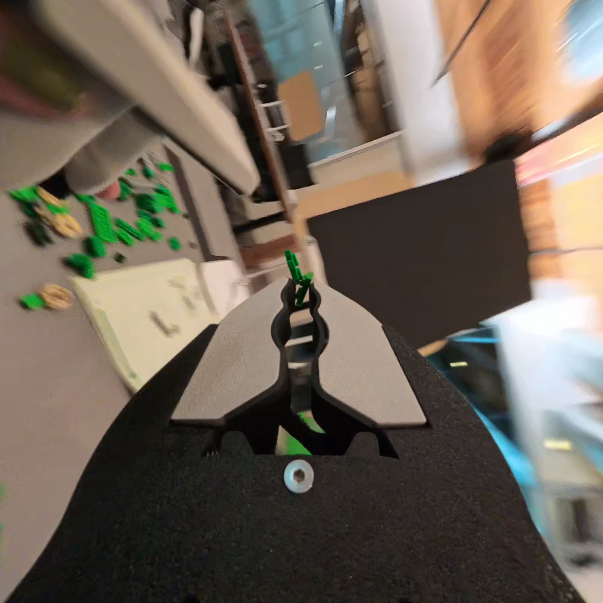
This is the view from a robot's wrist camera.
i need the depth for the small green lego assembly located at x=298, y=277 0.133 meters
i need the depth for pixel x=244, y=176 0.084 meters
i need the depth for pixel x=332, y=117 3.657 meters
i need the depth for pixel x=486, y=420 4.211 meters
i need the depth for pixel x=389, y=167 3.579 meters
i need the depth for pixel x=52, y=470 0.140 meters
